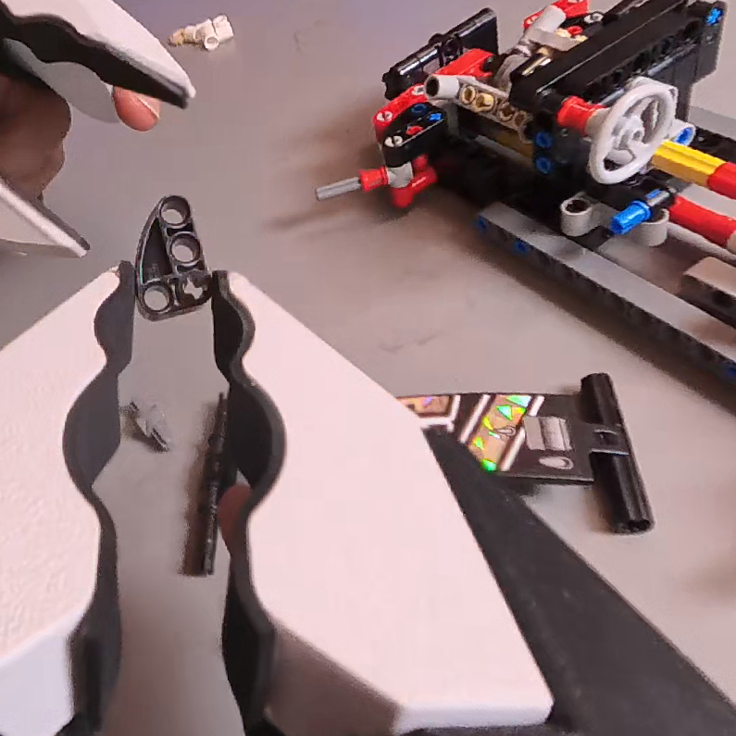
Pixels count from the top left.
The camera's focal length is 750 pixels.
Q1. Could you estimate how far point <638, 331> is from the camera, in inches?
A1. Estimated at 9 inches.

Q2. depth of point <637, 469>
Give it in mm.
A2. Around 185 millimetres.

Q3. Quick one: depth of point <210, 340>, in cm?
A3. Roughly 24 centimetres from the viewpoint.

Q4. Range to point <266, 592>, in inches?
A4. Depth: 3 inches.

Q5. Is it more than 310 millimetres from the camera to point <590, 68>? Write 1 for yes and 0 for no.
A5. 0

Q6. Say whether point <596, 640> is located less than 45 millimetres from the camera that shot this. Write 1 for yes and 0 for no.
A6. 0

